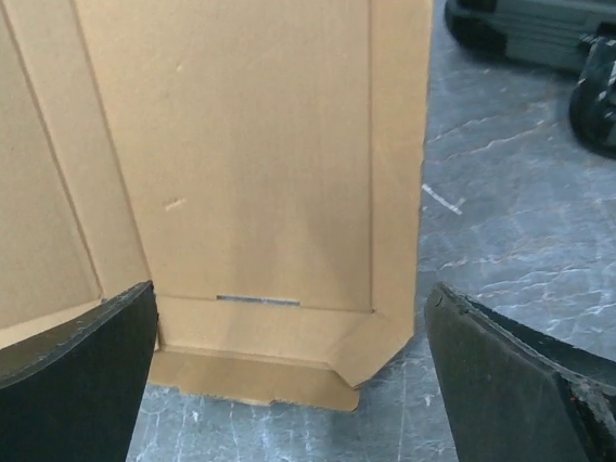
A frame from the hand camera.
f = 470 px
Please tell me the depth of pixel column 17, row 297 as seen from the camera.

24.8 cm

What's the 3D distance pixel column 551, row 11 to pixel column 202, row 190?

22.6 cm

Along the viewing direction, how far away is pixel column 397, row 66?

18.6 cm

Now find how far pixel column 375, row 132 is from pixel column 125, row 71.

11.7 cm

